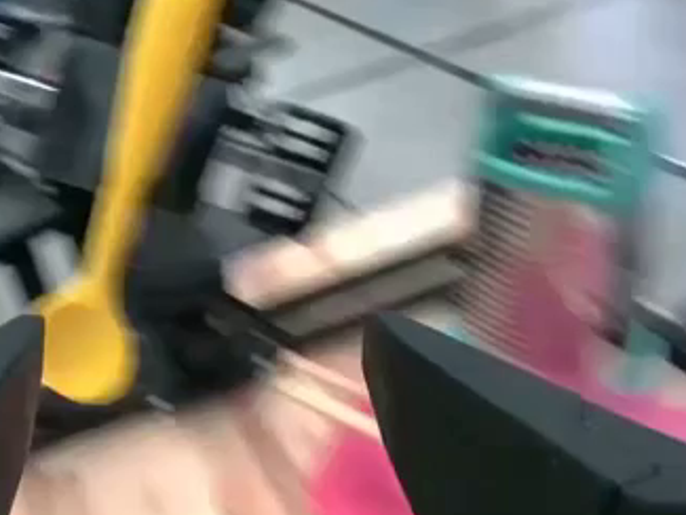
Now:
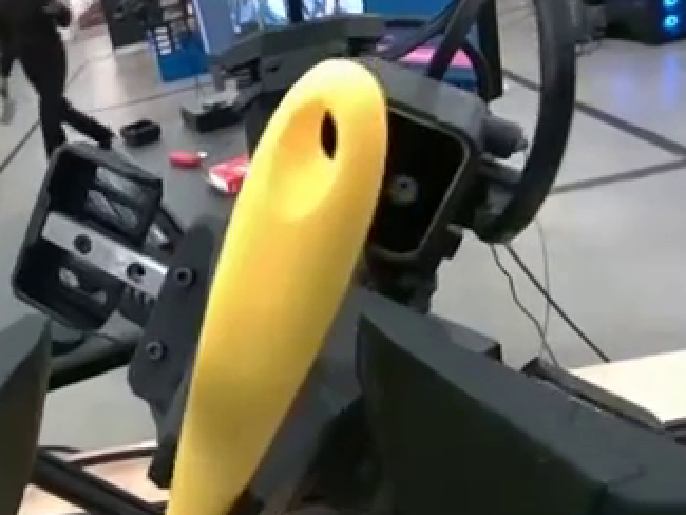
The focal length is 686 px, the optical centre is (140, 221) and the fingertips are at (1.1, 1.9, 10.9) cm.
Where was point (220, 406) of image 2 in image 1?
[141, 167]
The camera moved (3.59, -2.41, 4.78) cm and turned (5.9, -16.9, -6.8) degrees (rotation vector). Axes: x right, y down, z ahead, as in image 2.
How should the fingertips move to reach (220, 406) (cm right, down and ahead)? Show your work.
Match in image 1: (141, 167)
Lens distortion: small
With the camera's turn undone = (141, 167) rotated by (-5.9, 16.9, 6.8) degrees = (351, 250)
Disparity in y = 250 - 406 = -156 px
Pixels from centre = 250 - 221 = 29 px
Depth = (focal length * move down - pixels from centre * move ahead) / disparity = (686 * (-2.41) - 29 * 4.78) / (-156) = (-1653.26 - 138.62) / (-156) = -1791.88 / (-156) = 11.5 cm
Right of the camera = (x - centre x) * depth / focal length = (220 - 140) * 11.5 / 686 = 1.3 cm
Down from the camera = (y - centre y) * depth / focal length = (406 - 221) * 11.5 / 686 = 3.1 cm
From the fingertips = (right, down, depth) - fingertips = (1.3, 3.1, 11.5) - (1.1, 1.9, 10.9) = (0.2, 1.2, 0.6) cm
Would the fingertips close on that exact spot? maybe
